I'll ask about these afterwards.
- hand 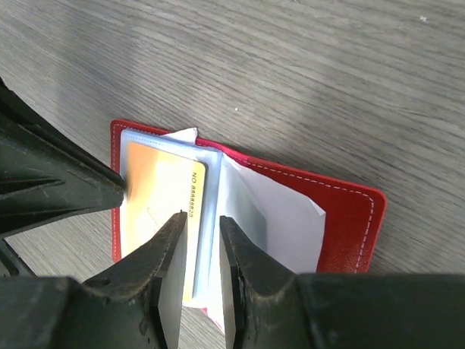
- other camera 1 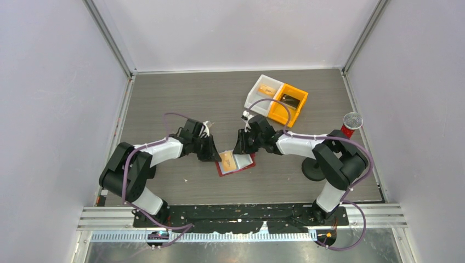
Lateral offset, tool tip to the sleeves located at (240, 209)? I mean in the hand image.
1.9 cm right
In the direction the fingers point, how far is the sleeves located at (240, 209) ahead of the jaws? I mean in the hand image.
0.9 cm
